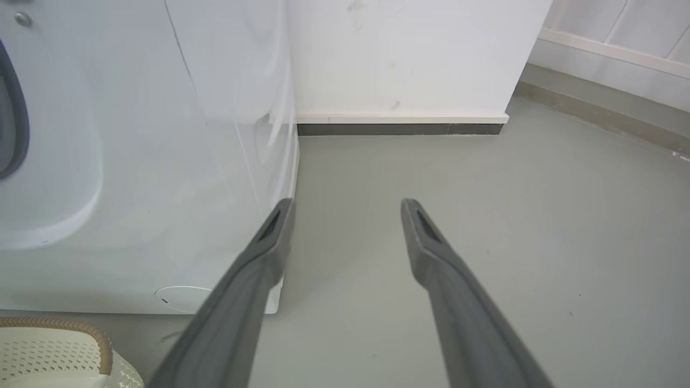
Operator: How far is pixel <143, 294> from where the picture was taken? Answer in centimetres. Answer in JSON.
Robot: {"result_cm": 38}
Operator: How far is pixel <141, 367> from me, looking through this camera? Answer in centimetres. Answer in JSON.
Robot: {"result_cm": 40}
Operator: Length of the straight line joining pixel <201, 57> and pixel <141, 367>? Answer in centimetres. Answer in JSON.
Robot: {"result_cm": 49}
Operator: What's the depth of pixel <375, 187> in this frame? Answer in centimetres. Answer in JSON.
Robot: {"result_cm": 73}
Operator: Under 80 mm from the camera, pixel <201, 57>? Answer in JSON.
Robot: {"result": false}
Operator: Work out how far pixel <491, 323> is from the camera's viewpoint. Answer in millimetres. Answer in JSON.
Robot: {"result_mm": 62}
